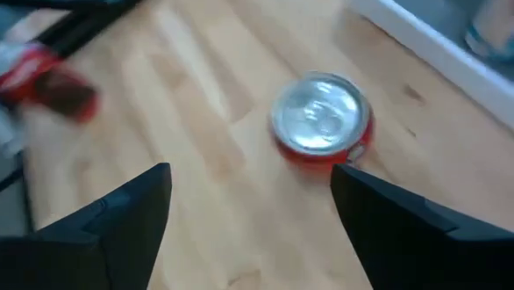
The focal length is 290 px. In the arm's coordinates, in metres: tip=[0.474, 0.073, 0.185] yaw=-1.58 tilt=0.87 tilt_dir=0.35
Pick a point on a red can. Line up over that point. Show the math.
Red can: pixel (19, 69)
Going straight down, the gripper lands at: (318, 228)
Error right in the picture ~ -0.275 m
Error up in the picture ~ 0.156 m
Picture right, in the arm's axes = (cos(yaw), sin(yaw)) = (cos(-1.58), sin(-1.58)) = (-0.009, -1.000)
Picture up, in the arm's axes = (-sin(yaw), cos(yaw)) = (1.000, -0.009)
Move = error right * picture right + error up * picture up = -0.275 * (-0.009, -1.000) + 0.156 * (1.000, -0.009) = (0.158, 0.274) m
Target = tip + move = (0.474, 0.073) + (0.158, 0.274) = (0.632, 0.347) m
Length of the move = sqrt(0.158**2 + 0.274**2) = 0.316 m
Lined up before the move (within 0.02 m)? 0.316 >= 0.02, so no
